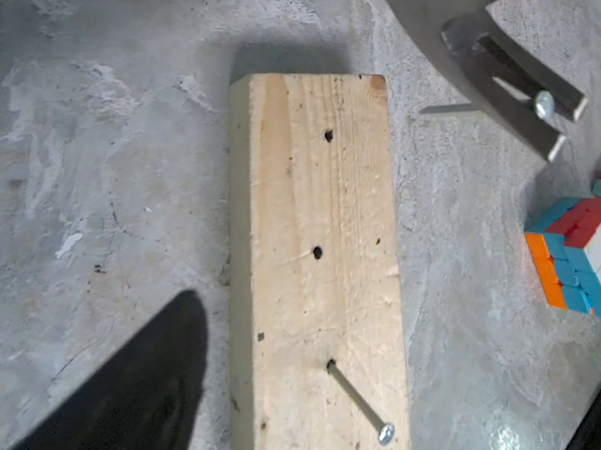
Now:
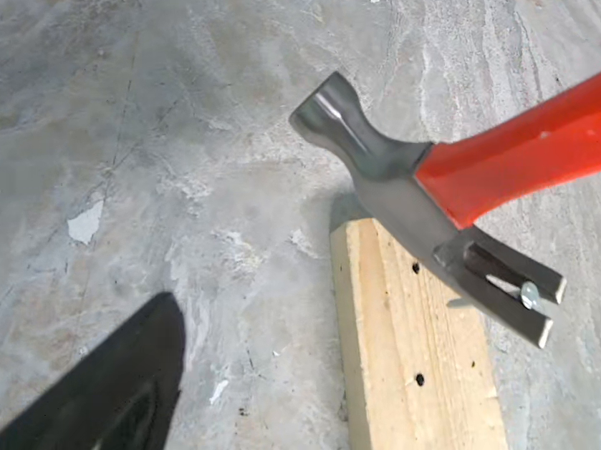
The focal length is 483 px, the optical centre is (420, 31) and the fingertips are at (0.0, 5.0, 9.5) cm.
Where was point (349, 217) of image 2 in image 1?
[255, 69]
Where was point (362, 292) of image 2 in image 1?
[262, 154]
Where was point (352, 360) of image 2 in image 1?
[241, 226]
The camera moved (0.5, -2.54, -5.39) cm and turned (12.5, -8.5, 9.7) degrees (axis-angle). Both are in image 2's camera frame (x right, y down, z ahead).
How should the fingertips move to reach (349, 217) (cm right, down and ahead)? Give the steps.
Same point in image 1: (255, 69)
Lens distortion: small, but non-square pixels can throw off triangulation
Depth ≈ 32.8 cm
Right of the camera ≈ -4.8 cm
Down from the camera ≈ 11.8 cm
Offset = (right, down, depth) − fingertips = (-4.8, 11.8, 32.8) − (0.0, 5.0, 9.5) = (-4.8, 6.8, 23.3) cm
If I closed now, would that point be between the fingertips? no
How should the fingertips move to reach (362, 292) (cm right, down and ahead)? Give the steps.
Same point in image 1: (262, 154)
Lens distortion: small
Without the rotation = (262, 154) rotated by (-12.5, 8.5, -9.7) degrees = (361, 289)
Disparity in y = 289 − 292 = -3 px, too small to triangulate
Depth ≈ 27.2 cm
Right of the camera ≈ -3.2 cm
Down from the camera ≈ 13.7 cm
Offset = (right, down, depth) − fingertips = (-3.2, 13.7, 27.2) − (0.0, 5.0, 9.5) = (-3.2, 8.7, 17.7) cm
If I closed now, would that point be between the fingertips? no
